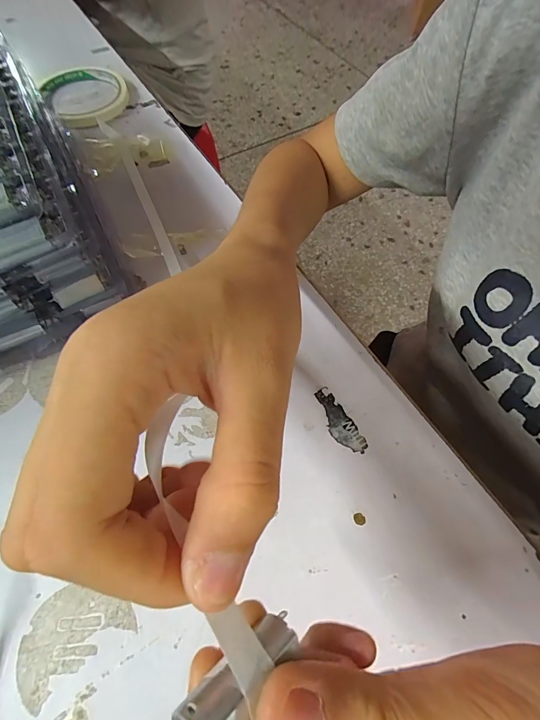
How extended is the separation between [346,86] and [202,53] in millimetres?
1318

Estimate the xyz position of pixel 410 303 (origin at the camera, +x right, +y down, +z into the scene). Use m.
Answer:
(0.476, -0.191, 1.164)

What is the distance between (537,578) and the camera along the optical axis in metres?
0.183

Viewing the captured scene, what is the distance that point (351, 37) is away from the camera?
1819 millimetres

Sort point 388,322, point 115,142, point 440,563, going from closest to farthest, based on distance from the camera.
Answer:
point 440,563
point 115,142
point 388,322

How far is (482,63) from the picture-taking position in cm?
18.0

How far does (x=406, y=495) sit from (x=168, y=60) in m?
0.817

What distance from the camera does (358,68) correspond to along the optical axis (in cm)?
176.5

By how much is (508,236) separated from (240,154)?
4.913ft

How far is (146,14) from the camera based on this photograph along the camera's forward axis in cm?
56.7

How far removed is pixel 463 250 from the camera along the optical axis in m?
0.235

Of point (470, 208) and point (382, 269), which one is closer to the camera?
point (470, 208)

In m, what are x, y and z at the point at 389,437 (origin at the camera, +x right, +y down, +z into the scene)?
(0.075, 0.048, 0.215)

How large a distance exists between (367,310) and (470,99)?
0.988 m

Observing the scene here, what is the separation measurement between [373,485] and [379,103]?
0.794ft

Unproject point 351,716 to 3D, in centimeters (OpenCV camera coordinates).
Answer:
(1.7, 7.2, 7.0)

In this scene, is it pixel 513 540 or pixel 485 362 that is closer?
pixel 513 540

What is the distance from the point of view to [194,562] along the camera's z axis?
7.3 centimetres

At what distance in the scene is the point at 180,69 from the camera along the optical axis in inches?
25.90

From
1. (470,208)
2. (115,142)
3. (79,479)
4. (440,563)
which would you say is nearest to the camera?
(79,479)

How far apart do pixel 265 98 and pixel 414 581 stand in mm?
1928

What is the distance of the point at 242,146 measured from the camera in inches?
57.67

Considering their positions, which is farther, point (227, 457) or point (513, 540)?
point (513, 540)
